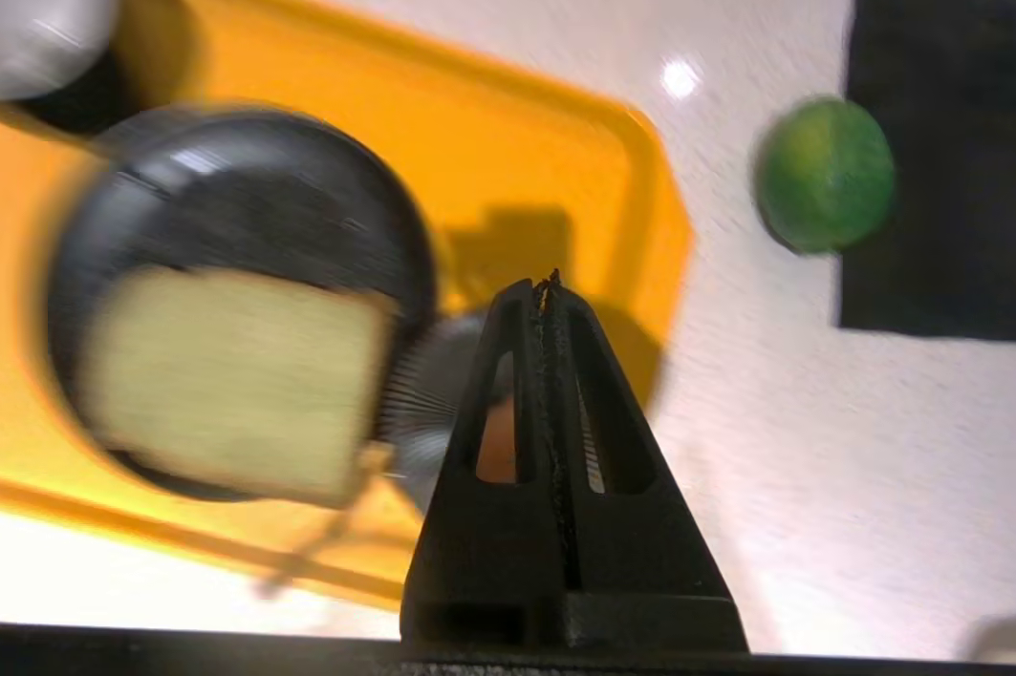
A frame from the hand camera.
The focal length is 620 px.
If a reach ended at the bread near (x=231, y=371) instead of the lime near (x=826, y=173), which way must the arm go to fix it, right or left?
Right.
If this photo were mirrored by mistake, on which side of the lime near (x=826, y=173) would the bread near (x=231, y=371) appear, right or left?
Right.
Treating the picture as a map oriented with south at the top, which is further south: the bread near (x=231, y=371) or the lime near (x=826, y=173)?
The lime.
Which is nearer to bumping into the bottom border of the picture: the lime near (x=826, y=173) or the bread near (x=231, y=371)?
The bread.
